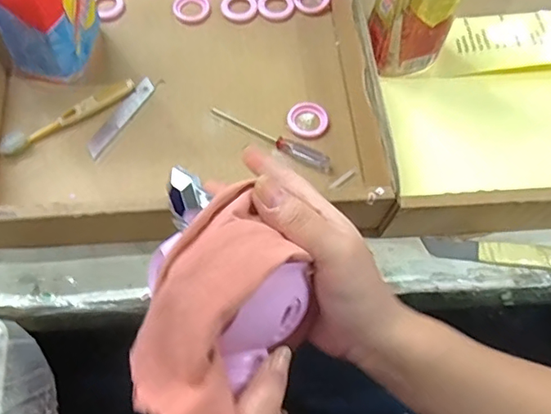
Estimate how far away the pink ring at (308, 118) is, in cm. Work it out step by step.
Edge pixels: (285, 121), (330, 121)
Physical size across the line of sight ≈ 4.1 cm
Size in the image = 330 - 285 = 45 px
Focal length ≈ 520 px
Distance from the camera = focal length × physical size / size in the image = 520 × 4.1 / 45 = 47.4 cm
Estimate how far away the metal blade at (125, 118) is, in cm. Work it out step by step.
Edge pixels: (151, 81), (89, 154)
Physical size across the line of sight ≈ 9.1 cm
Size in the image = √((151 - 89)² + (154 - 81)²) = 96 px
Distance from the camera = focal length × physical size / size in the image = 520 × 9.1 / 96 = 49.3 cm
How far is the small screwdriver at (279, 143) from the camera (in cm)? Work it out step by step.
Edge pixels: (211, 114), (332, 167)
Physical size across the line of sight ≈ 12.1 cm
Size in the image = √((332 - 211)² + (167 - 114)²) = 132 px
Distance from the camera = focal length × physical size / size in the image = 520 × 12.1 / 132 = 47.7 cm
